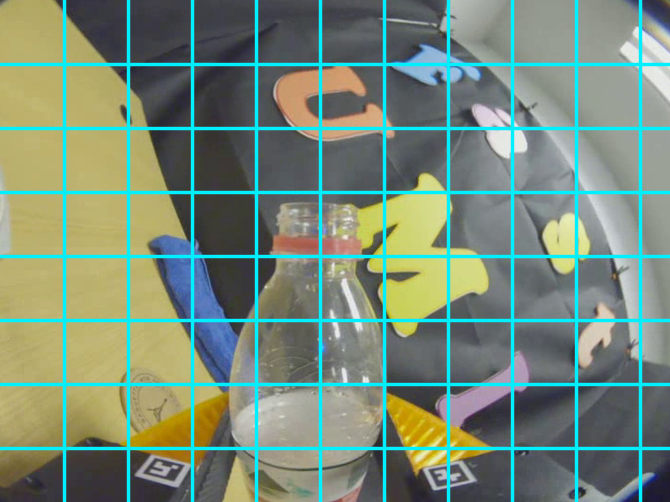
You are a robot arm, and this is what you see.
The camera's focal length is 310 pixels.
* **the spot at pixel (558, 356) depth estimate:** 29 in
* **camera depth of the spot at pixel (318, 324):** 4 in
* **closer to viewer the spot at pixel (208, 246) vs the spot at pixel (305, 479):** the spot at pixel (305, 479)
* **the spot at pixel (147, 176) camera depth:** 22 in
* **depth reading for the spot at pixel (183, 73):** 29 in
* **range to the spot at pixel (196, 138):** 28 in
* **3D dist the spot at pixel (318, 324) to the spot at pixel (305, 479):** 3 in
